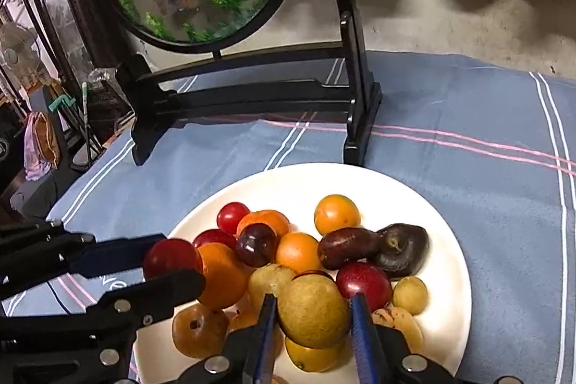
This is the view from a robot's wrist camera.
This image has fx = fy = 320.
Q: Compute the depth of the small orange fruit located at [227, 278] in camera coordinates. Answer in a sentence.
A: Seen from the camera, the small orange fruit located at [227, 278] lies at a depth of 7.9 in.
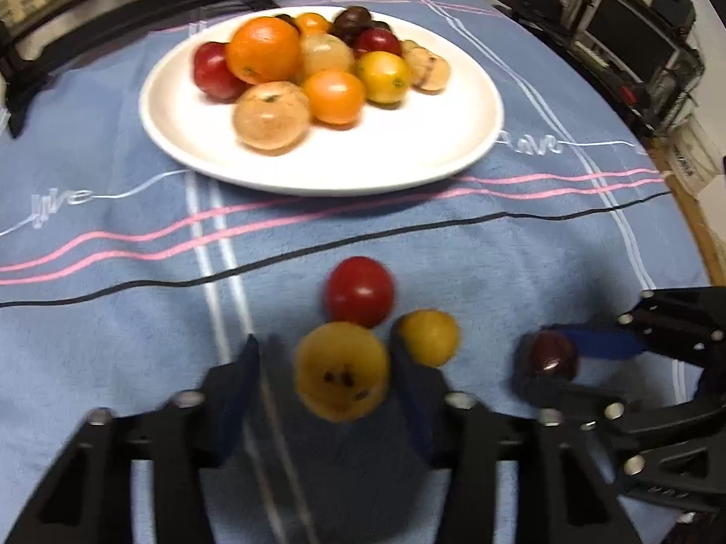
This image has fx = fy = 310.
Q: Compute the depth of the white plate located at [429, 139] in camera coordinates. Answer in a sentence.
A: Seen from the camera, the white plate located at [429, 139] lies at a depth of 7.2 in.
